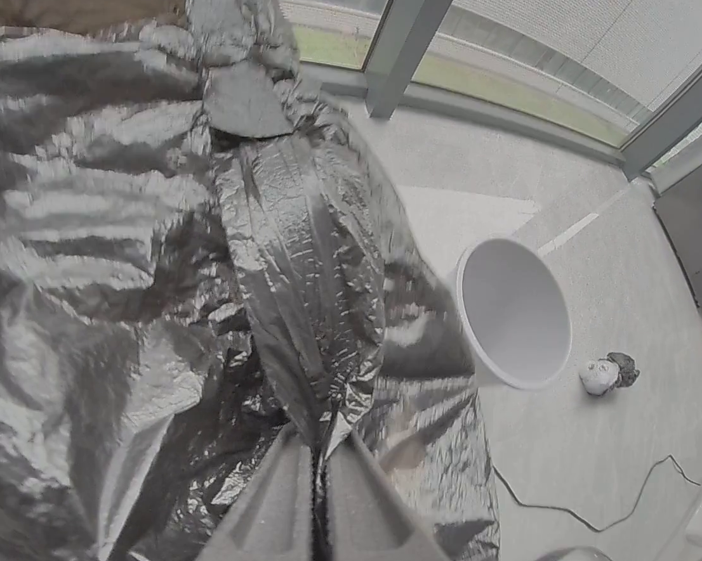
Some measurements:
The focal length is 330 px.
[request] Who's farther from the camera here, pixel (583, 206) or pixel (503, 321)? Use a full sentence.
[reply] Of pixel (583, 206) and pixel (503, 321), the one sitting further away is pixel (583, 206).
[request] How far off is pixel (593, 371) from whoever took this picture (m)? Roughly is fine. Use a full sentence.
[reply] The camera sees pixel (593, 371) at a depth of 0.71 m.
[request] How far off is pixel (494, 221) from whoever took this picture (m)? Roughly is fine. Use a full sentence.
[reply] Relative to the camera, pixel (494, 221) sits at a depth of 0.87 m.
[request] How much distance separates the camera from pixel (530, 69) (m)? Roughly is fine. Use a full sentence.
[reply] By my estimate, pixel (530, 69) is 0.92 m from the camera.
[request] Along the viewing direction, how far away is pixel (562, 357) (m)? Roughly is fine. Use a full sentence.
[reply] From the viewpoint of this photo, pixel (562, 357) is 0.44 m away.
[request] Give the depth of pixel (370, 23) relative to the camera. (Unit: m) Roughly is fine. Use a full sentence.
[reply] In this image, the depth of pixel (370, 23) is roughly 0.74 m.
